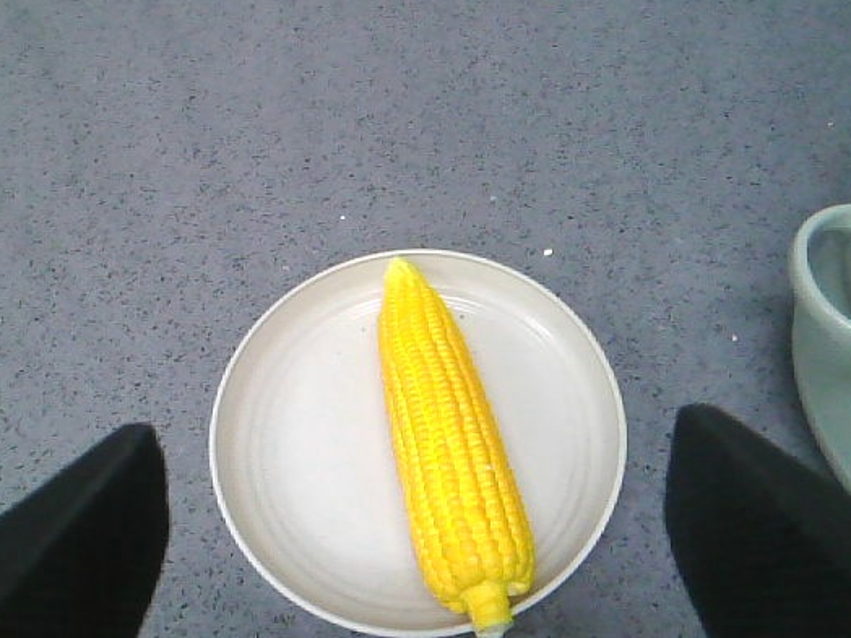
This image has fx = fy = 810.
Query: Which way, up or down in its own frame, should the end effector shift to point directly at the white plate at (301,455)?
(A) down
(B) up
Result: A
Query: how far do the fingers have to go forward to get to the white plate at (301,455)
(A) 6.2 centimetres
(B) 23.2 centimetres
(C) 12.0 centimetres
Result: B
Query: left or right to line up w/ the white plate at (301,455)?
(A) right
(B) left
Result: B
